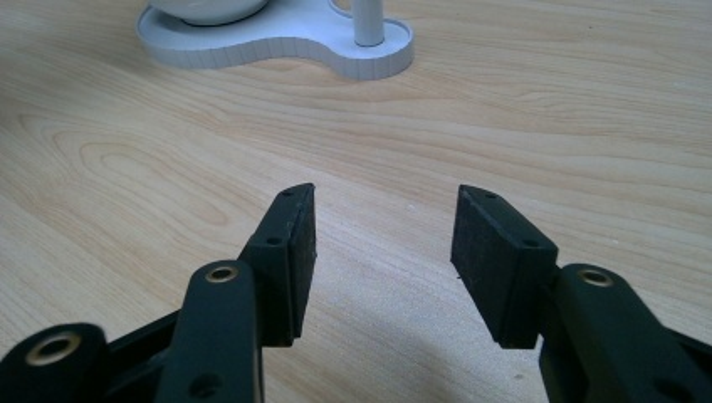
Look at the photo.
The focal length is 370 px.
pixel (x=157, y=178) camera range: 196 mm
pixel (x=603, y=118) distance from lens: 194 mm
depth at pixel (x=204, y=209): 178 mm
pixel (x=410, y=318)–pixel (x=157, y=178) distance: 152 mm
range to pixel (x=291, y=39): 259 mm
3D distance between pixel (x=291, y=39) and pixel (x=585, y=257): 225 mm
